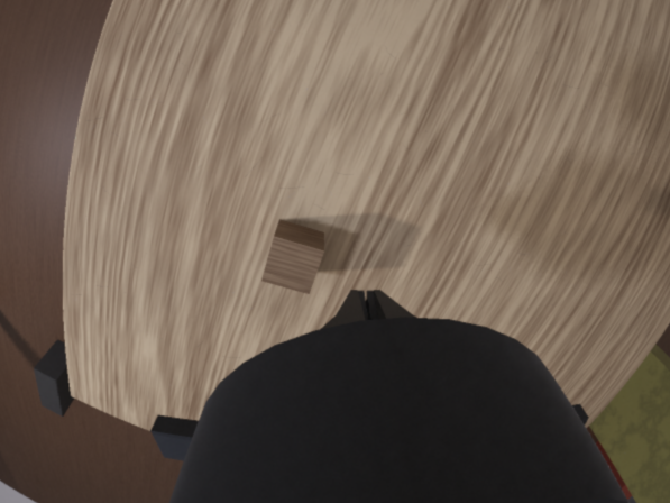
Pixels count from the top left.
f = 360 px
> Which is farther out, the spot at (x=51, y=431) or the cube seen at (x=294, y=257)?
the spot at (x=51, y=431)
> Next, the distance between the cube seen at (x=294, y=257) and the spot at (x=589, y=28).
27.0 cm
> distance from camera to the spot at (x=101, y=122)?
20.1 cm
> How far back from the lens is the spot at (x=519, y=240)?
24.8 cm
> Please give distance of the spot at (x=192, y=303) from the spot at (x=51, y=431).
264.5 cm
